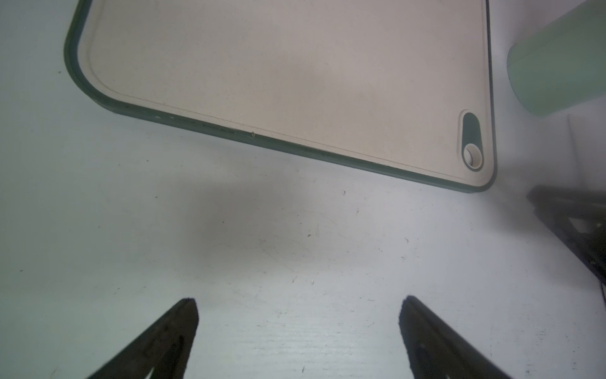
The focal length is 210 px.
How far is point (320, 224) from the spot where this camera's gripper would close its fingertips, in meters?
0.089

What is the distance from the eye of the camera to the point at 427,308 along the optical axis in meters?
0.084

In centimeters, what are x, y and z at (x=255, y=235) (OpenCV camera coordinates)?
(-3.5, 3.5, 16.5)

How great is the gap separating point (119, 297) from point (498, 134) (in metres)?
0.396

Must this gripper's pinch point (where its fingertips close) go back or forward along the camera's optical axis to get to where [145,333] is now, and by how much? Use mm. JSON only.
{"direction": "back", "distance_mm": 24}

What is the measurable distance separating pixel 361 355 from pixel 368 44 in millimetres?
272

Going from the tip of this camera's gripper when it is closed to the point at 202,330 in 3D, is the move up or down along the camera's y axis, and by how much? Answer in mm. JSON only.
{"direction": "down", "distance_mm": 43}

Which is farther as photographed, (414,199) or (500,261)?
(500,261)

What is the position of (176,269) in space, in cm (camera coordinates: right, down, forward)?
(-8.6, 5.4, 14.8)

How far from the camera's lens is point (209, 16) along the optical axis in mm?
177

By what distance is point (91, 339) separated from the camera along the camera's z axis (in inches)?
5.16

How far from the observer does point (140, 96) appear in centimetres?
15.5

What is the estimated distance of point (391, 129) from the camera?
0.211 metres

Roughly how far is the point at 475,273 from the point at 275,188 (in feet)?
0.733

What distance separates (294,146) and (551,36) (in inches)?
13.48

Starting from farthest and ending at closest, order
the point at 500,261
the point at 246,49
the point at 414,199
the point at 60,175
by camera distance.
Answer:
the point at 500,261
the point at 414,199
the point at 246,49
the point at 60,175

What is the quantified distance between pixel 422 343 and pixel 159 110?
202 millimetres

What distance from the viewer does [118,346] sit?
0.440 ft

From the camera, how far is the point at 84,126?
14.4 centimetres

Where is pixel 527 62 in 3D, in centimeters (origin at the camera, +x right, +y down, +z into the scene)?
(29.2, -14.9, 27.1)

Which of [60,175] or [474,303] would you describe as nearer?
[60,175]

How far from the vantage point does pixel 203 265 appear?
15.3cm

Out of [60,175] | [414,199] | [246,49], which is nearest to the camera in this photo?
[60,175]

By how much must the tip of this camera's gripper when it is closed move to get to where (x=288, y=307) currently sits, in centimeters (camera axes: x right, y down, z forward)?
(-1.0, 3.7, 7.0)

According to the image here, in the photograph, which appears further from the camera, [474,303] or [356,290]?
[474,303]

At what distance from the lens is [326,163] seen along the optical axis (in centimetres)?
18.8

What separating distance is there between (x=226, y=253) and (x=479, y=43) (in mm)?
374
